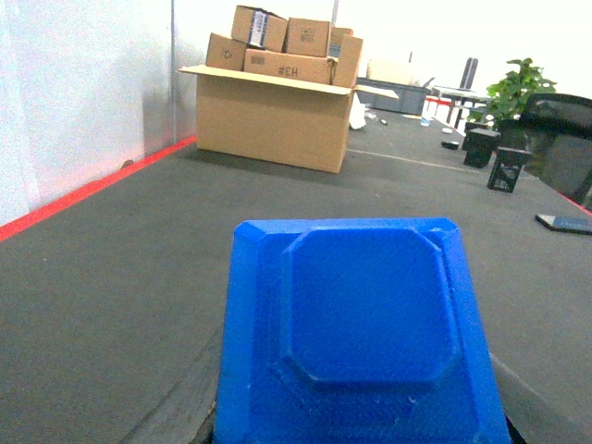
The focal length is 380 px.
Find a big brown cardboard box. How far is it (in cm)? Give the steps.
Position in the image: (305, 68)
Opposite edges: (245, 58), (331, 71)
Size in pixels = √((331 - 245)² + (71 - 58)²) = 87 px
True size ≈ 25.4 cm
Depth = focal length × true size / size in pixels = 380 × 25.4 / 87 = 110.9 cm
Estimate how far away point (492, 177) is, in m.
1.238
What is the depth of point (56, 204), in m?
0.751
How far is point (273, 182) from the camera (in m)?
1.002
